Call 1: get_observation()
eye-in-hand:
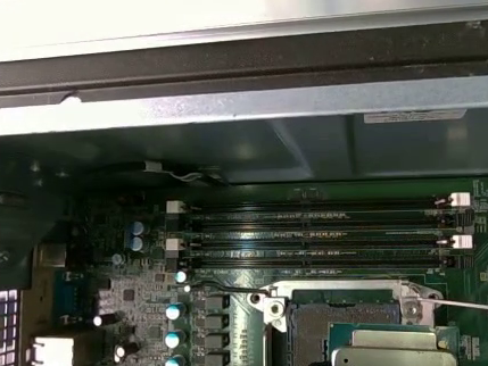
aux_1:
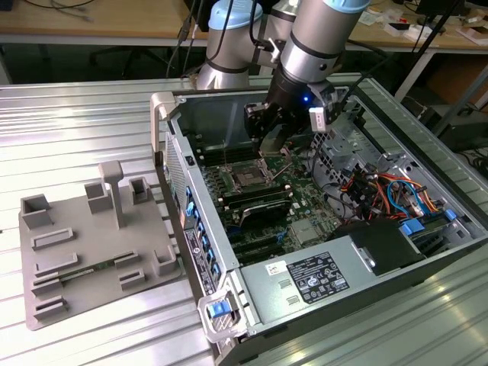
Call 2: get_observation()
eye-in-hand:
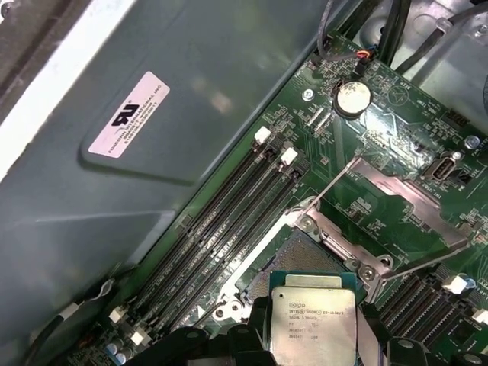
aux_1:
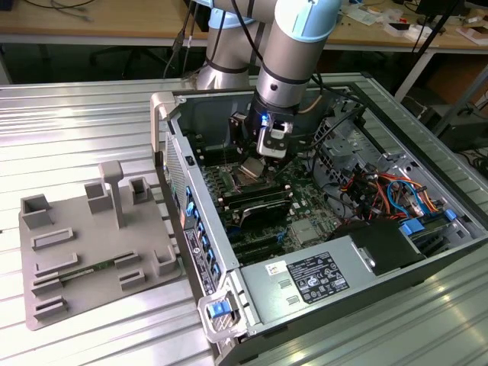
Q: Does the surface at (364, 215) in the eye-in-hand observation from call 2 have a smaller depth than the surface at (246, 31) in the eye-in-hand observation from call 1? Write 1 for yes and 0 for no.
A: 1
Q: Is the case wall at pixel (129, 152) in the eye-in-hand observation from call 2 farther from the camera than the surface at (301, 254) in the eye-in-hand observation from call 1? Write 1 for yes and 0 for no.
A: 0
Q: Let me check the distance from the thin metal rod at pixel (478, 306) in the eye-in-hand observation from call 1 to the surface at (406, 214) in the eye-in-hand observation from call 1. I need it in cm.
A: 5.7
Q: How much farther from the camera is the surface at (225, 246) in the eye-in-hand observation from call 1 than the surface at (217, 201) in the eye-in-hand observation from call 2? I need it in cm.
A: 5.1
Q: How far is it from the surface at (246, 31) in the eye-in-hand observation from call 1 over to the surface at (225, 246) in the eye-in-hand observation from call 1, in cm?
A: 14.0
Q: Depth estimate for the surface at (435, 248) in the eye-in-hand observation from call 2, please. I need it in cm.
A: 17.8
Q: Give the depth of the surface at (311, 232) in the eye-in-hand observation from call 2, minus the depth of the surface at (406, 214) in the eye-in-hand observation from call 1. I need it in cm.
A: -4.0
